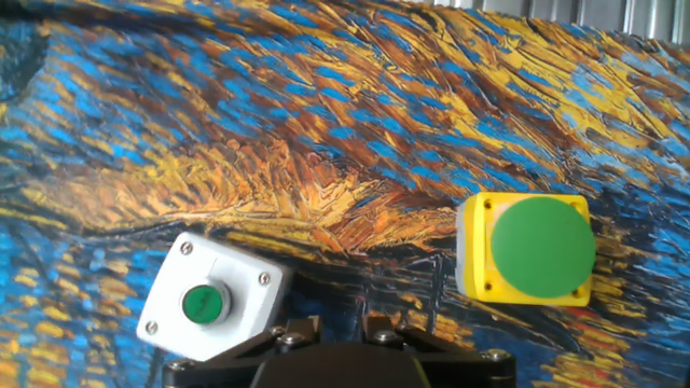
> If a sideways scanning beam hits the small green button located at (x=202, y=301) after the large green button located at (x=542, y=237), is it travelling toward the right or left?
Left
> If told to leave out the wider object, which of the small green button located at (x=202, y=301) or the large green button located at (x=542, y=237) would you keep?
The small green button
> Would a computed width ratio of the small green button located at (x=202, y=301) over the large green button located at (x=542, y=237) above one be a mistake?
Yes
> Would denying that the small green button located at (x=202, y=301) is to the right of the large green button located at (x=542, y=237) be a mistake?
No
